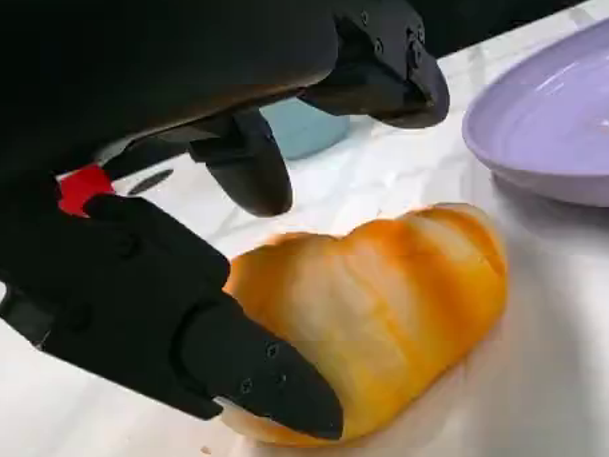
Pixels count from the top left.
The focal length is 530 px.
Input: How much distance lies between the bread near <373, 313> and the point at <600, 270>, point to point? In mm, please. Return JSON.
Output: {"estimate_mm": 78}
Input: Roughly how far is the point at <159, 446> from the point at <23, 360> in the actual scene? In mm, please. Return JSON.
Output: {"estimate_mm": 180}
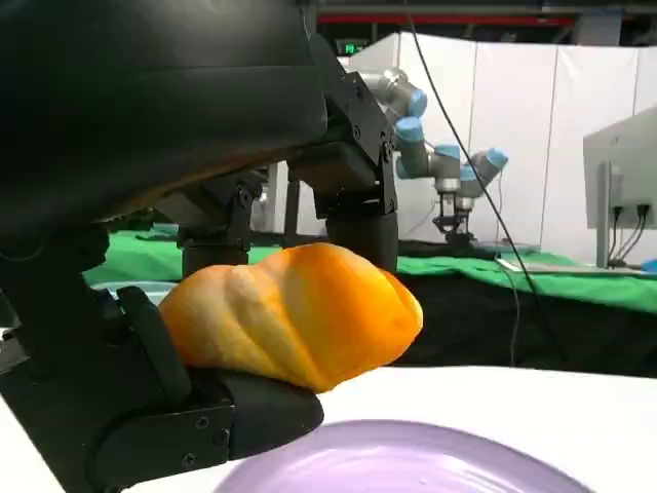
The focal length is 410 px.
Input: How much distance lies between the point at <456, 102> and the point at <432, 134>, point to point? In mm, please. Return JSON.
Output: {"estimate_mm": 219}
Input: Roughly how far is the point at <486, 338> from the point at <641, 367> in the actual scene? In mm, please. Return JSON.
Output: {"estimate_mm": 276}
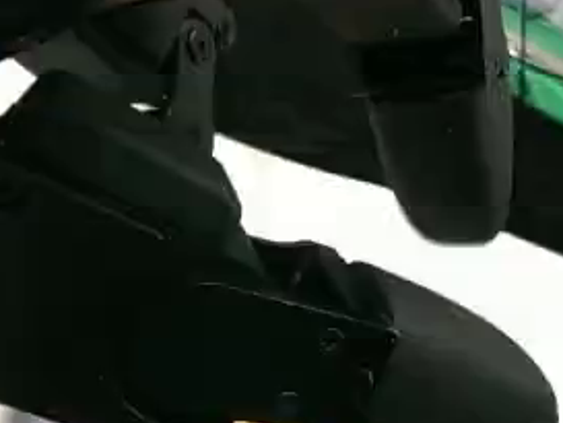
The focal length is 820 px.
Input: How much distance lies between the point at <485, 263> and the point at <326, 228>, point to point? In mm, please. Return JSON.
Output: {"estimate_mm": 132}
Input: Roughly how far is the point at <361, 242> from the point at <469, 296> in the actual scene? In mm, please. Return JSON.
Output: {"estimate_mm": 73}
